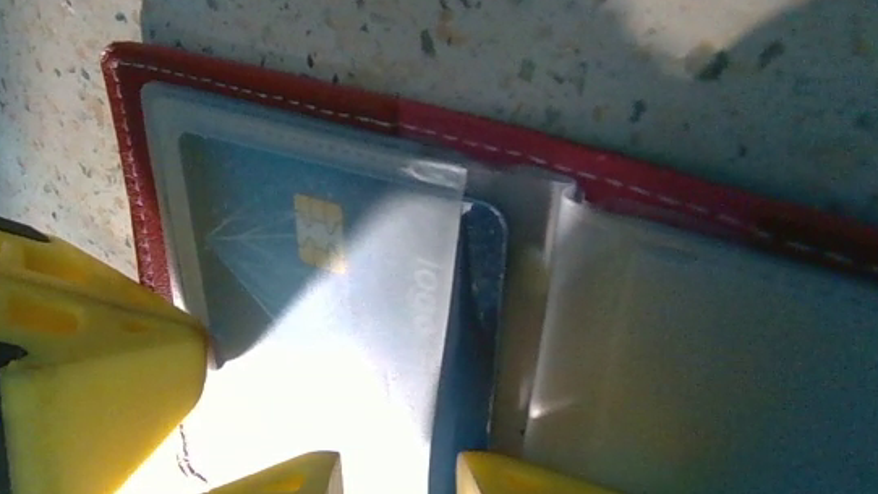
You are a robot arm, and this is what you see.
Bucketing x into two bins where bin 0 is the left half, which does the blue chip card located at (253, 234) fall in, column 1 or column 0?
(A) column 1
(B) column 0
B
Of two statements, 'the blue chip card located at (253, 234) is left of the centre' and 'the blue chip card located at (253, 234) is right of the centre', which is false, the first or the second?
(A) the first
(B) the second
B
